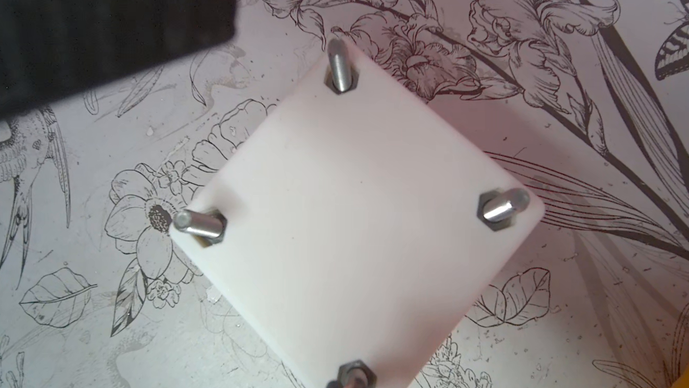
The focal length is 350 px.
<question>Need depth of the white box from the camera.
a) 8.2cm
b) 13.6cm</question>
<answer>b</answer>
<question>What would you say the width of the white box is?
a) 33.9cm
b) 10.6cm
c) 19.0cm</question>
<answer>b</answer>
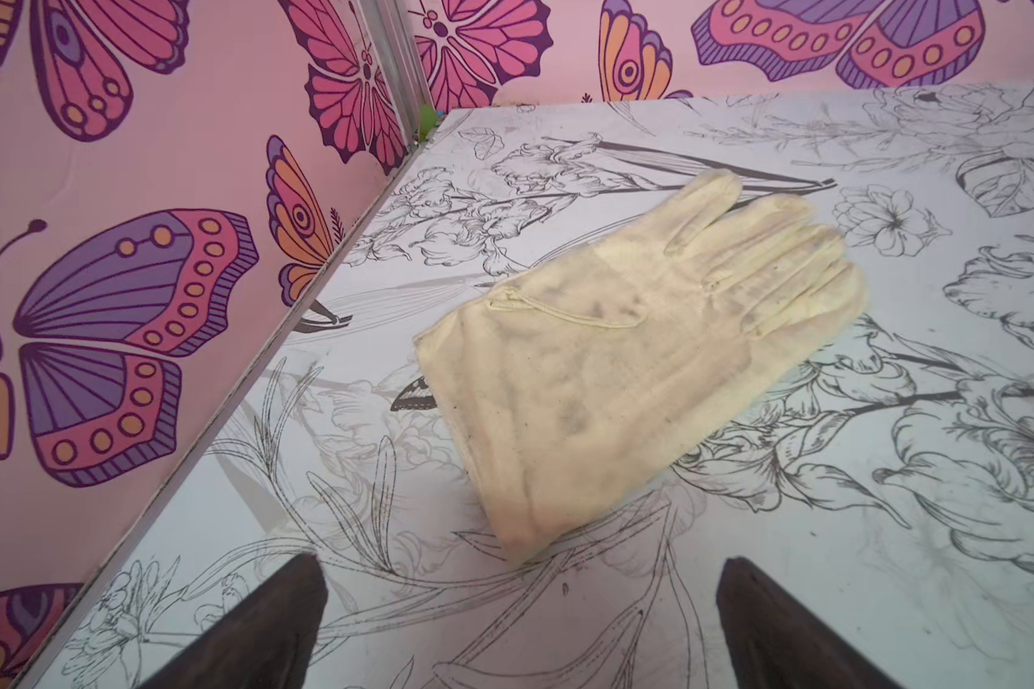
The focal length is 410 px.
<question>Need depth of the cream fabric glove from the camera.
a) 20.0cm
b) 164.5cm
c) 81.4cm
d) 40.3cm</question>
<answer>a</answer>
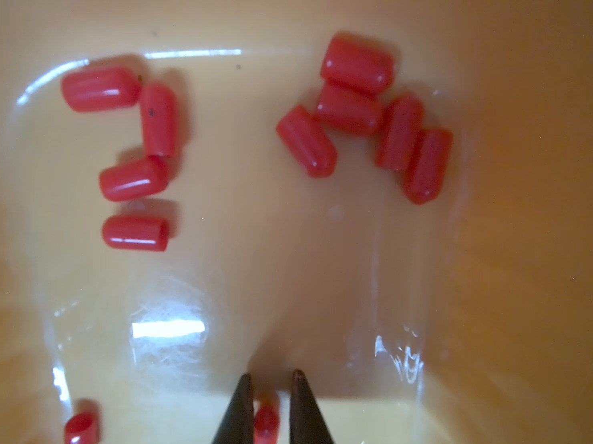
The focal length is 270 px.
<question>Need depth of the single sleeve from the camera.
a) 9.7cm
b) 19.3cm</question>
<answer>a</answer>
